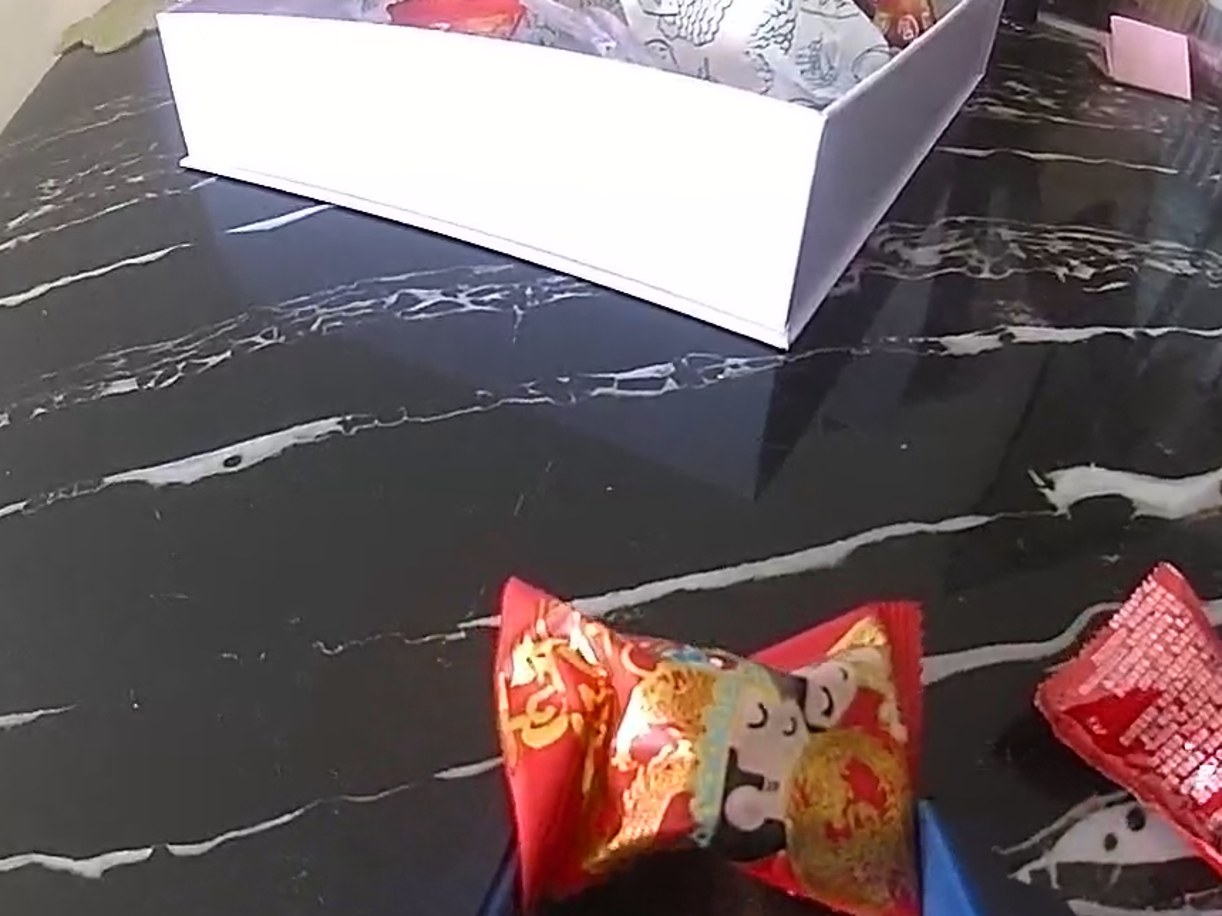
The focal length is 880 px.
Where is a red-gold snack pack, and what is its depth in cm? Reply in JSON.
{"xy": [776, 763], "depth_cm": 10.6}
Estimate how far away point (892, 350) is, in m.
0.20
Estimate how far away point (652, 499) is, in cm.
16.8
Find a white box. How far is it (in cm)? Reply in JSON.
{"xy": [751, 204], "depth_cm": 17.2}
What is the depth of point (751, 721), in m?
0.11
